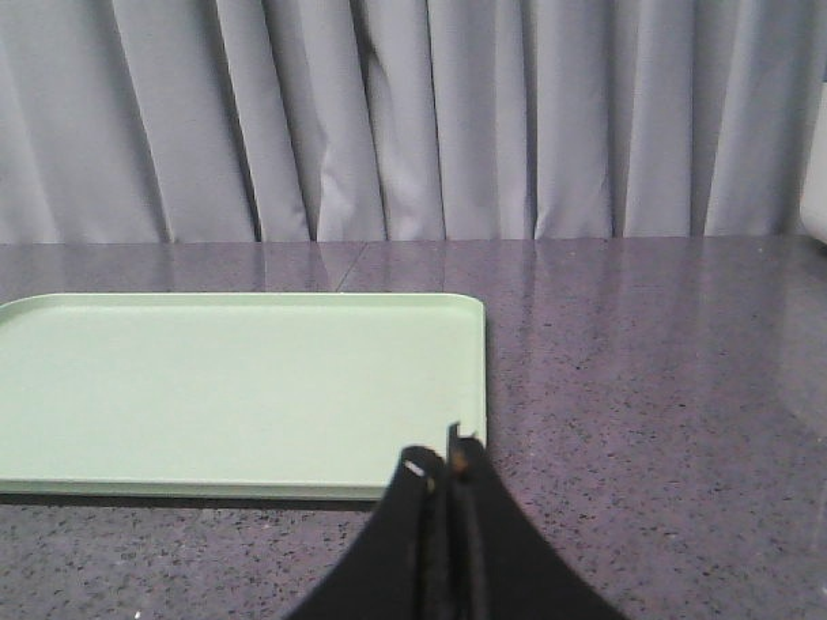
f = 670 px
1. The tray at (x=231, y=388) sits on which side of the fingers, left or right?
Should be left.
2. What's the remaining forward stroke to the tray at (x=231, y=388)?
That'd be 26.4 cm.
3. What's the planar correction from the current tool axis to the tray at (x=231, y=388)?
You'd move 12.5 cm to the left and 11.5 cm down.
